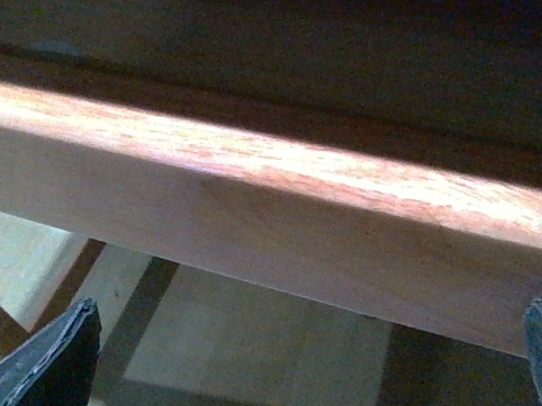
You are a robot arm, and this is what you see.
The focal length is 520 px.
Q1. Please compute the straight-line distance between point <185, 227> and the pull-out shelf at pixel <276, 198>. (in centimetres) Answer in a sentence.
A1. The distance from point <185, 227> to the pull-out shelf at pixel <276, 198> is 3.0 cm.

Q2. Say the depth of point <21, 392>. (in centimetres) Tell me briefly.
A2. Point <21, 392> appears at a camera distance of 7.3 cm.

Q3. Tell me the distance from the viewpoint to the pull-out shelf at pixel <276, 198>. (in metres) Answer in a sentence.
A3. Seen from the camera, the pull-out shelf at pixel <276, 198> lies at a depth of 0.106 m.

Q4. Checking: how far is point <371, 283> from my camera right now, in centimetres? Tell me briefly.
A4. The camera sees point <371, 283> at a depth of 11.8 cm.

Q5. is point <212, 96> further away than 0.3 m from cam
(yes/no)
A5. no

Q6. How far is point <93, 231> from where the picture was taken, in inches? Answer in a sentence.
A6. From where the picture was taken, point <93, 231> is about 5.6 in away.

